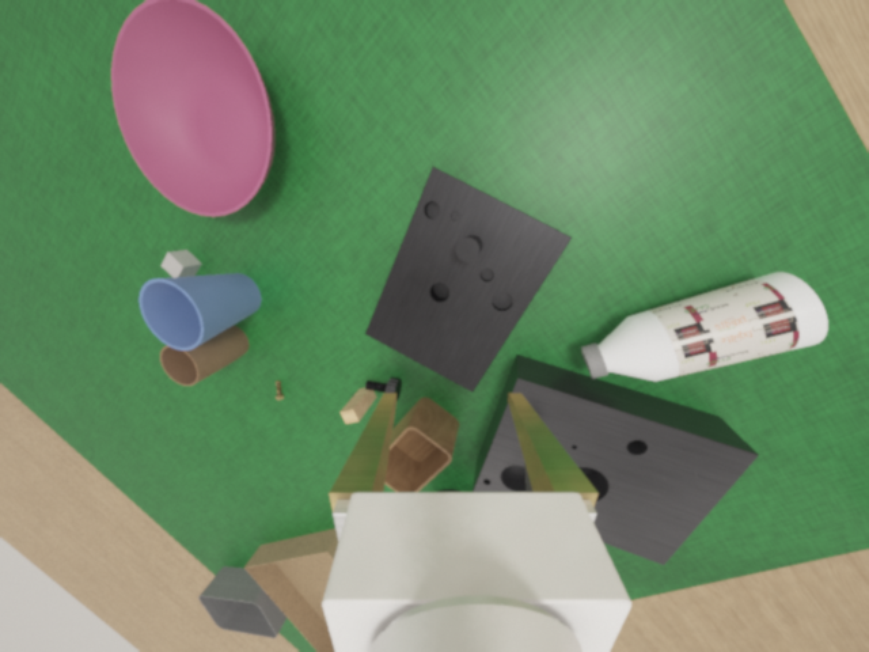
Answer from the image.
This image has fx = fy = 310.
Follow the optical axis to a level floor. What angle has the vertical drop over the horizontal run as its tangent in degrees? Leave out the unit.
66
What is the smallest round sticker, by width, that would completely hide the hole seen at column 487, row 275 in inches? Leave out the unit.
0.5
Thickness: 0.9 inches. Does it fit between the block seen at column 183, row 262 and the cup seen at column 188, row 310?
Yes
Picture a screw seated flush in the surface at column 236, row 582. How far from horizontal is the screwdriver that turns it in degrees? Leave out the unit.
0
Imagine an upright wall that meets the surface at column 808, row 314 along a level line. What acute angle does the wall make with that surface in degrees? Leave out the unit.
75
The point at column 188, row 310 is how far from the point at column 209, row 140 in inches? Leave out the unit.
7.2
